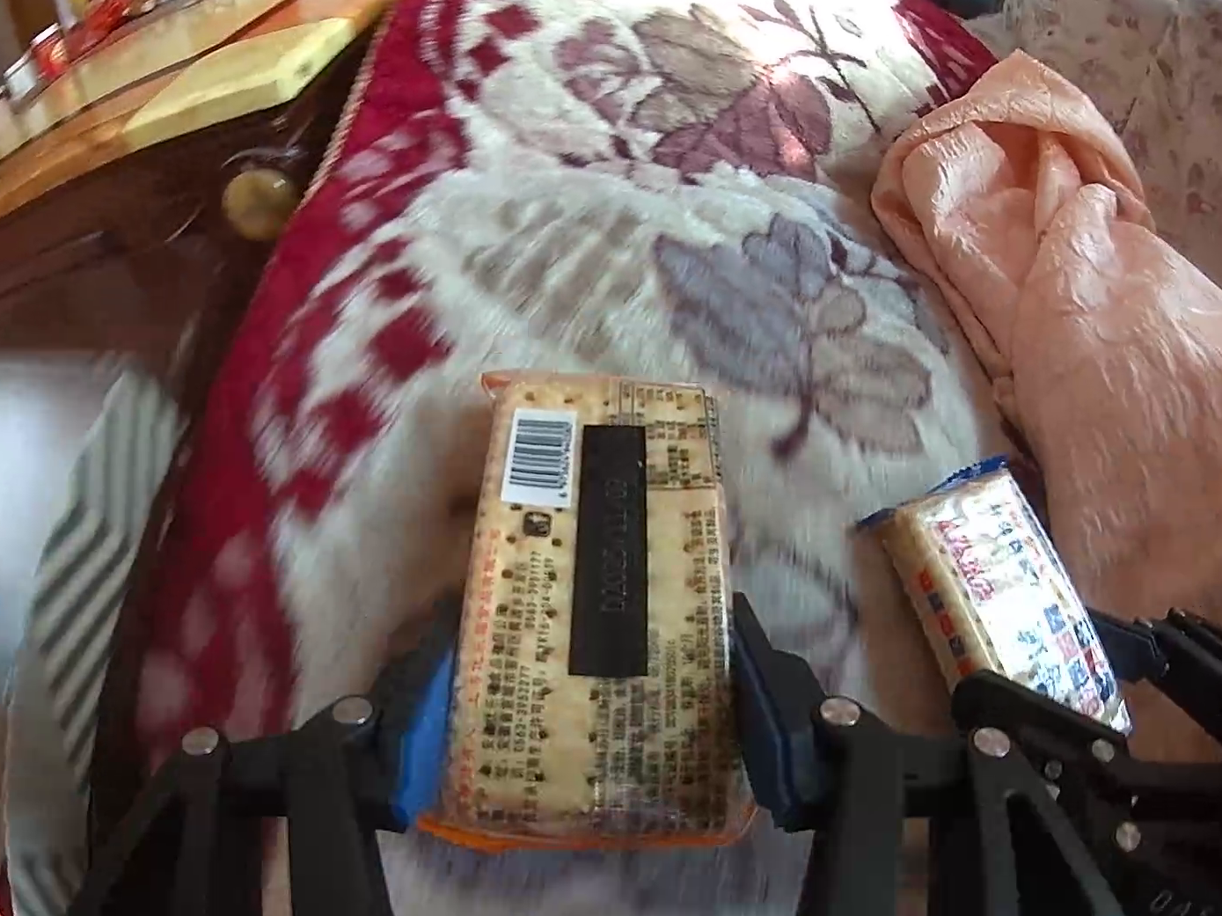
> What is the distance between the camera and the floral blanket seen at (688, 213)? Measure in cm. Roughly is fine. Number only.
22
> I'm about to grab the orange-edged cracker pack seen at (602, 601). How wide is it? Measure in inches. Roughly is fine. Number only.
2
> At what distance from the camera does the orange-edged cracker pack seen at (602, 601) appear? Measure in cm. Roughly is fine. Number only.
10
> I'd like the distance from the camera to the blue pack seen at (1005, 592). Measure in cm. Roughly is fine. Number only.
12
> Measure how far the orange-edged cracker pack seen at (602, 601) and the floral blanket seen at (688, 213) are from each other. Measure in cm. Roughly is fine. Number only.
18
